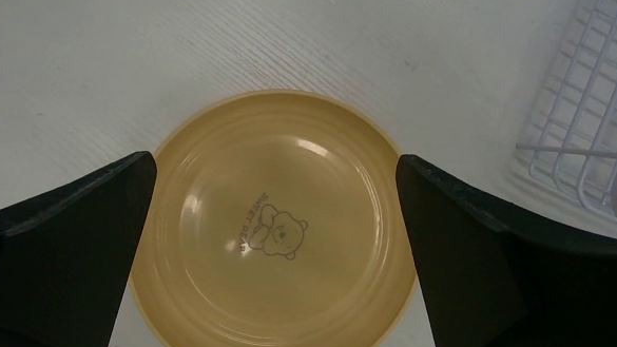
Q: Pulling the dish rack at pixel (592, 175) toward the side edge of the photo it's closest to: right or left?
A: right
Q: Suppose a robot drags the dish rack at pixel (592, 175) a little to the right. Relative to the image, is that away from the centre or toward the centre?
A: away from the centre
